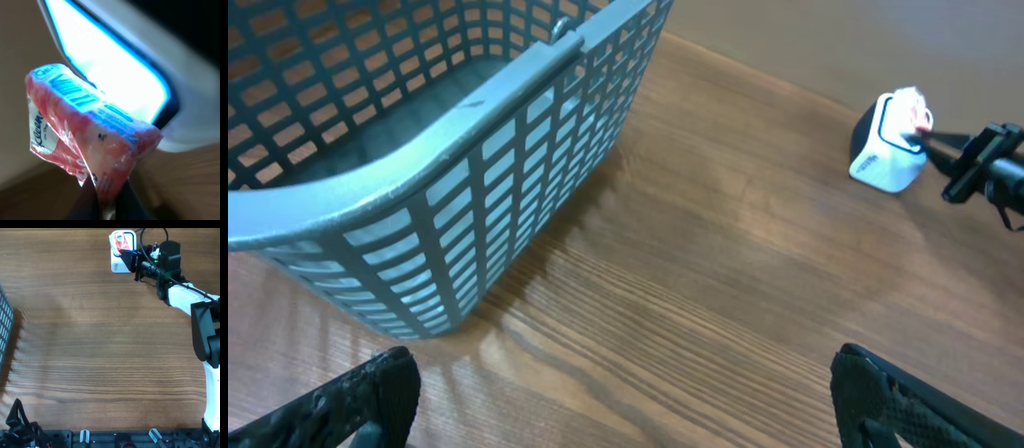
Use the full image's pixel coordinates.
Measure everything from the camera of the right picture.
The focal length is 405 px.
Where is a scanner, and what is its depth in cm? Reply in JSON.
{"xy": [881, 163], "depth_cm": 58.0}
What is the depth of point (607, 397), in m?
0.372
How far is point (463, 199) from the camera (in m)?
0.225
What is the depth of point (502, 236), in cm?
30.4
